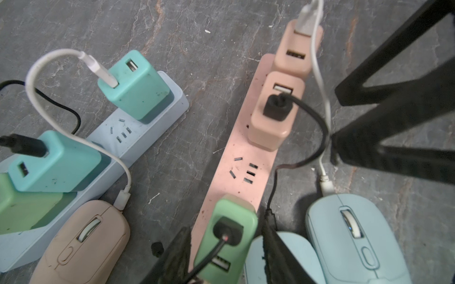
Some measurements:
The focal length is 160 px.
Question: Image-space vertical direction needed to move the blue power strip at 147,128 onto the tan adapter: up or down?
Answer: up

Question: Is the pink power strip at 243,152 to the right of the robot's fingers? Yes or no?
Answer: yes

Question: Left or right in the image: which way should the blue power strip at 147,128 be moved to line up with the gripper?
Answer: right

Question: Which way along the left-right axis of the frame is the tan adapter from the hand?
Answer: right

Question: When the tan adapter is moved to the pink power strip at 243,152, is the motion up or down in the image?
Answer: down

